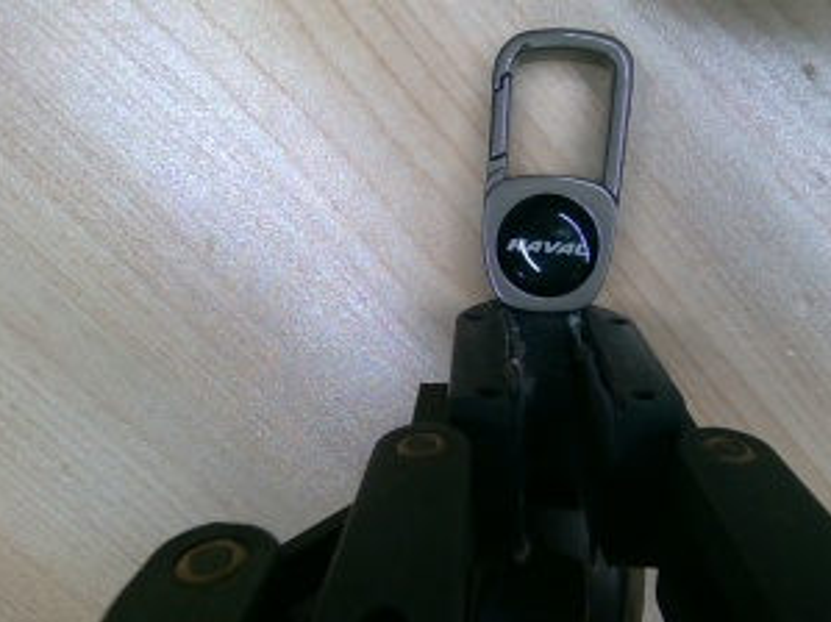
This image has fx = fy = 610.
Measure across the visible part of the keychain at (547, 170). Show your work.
True size ≈ 2.1 cm
Endpoints: (490, 166), (620, 176)
Size in the image = √((620 - 490)² + (176 - 166)²) = 130 px
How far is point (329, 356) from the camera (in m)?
0.109
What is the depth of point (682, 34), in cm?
9.5
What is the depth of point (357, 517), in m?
0.062
